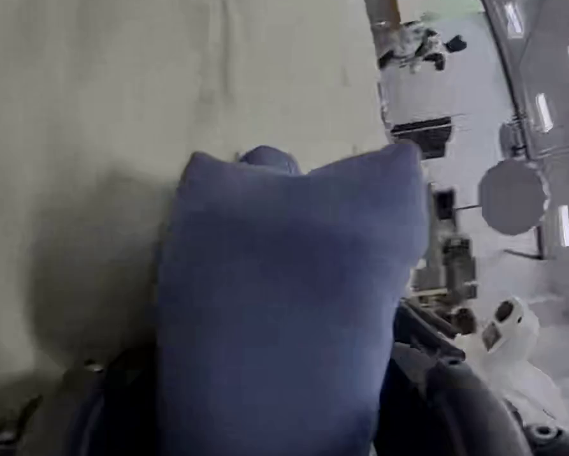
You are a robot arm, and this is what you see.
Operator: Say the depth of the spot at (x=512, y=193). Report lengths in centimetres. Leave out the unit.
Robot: 337.3
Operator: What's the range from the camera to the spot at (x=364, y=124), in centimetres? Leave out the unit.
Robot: 52.5
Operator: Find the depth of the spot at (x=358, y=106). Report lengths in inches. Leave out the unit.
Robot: 19.2
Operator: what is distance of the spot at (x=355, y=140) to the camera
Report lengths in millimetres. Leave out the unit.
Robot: 431
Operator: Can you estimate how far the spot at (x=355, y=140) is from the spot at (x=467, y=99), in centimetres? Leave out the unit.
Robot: 514.0
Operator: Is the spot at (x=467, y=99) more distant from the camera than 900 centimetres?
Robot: no
